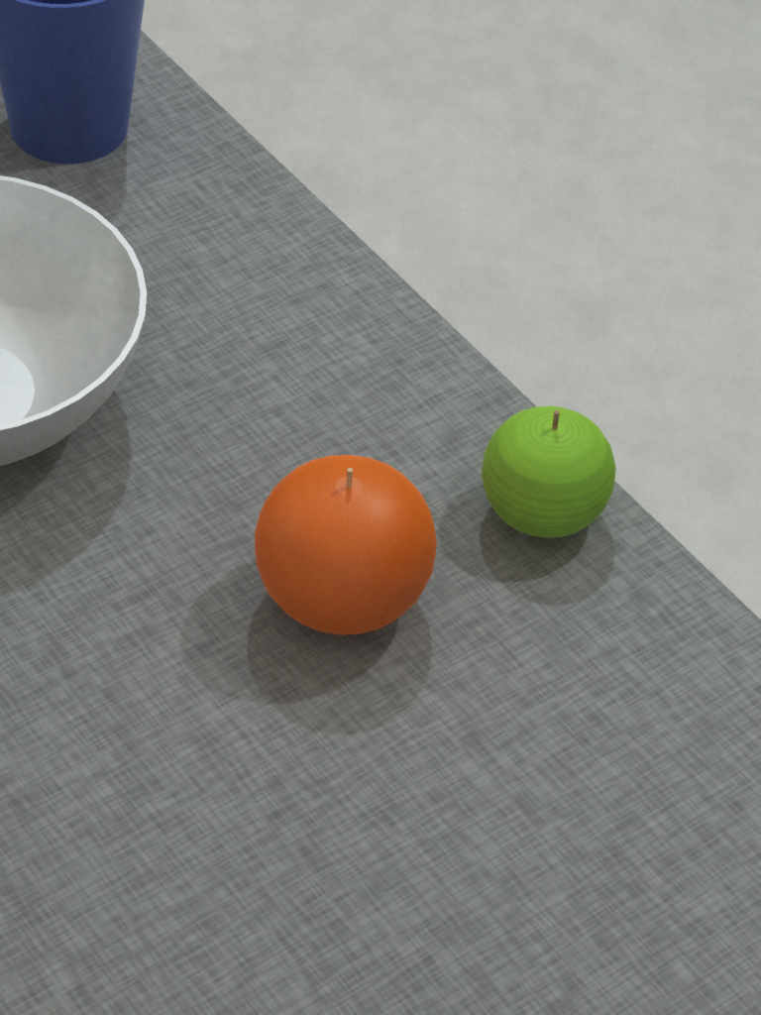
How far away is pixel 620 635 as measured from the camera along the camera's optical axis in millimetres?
1168

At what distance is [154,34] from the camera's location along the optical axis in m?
2.621

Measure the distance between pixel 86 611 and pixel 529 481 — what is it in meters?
0.209

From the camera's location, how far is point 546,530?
46.58 inches

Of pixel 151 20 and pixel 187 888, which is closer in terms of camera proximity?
pixel 187 888

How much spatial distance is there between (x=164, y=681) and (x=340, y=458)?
0.411ft

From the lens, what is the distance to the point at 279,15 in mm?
2654

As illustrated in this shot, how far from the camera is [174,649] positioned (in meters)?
1.149

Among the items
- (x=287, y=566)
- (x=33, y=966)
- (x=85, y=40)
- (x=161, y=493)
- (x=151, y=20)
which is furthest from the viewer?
(x=151, y=20)

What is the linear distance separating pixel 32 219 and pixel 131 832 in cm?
34.7

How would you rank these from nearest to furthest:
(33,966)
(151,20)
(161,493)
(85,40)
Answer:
(33,966), (161,493), (85,40), (151,20)

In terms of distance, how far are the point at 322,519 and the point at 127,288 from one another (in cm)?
19.4

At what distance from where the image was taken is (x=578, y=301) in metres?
2.371

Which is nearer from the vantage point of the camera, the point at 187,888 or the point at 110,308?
the point at 187,888

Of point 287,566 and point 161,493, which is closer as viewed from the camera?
point 287,566

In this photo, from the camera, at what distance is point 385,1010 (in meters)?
1.025

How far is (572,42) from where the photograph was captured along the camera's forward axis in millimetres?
2648

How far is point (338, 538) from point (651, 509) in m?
1.113

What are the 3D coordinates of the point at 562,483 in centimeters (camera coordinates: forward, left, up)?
(116.7, -8.3, 1.1)

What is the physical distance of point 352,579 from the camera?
3.641 feet

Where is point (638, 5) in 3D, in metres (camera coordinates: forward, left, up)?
(2.699, -0.271, 0.527)

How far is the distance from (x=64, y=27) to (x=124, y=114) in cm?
8.6

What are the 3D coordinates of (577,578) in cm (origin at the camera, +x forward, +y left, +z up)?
(119.1, -9.1, -3.3)
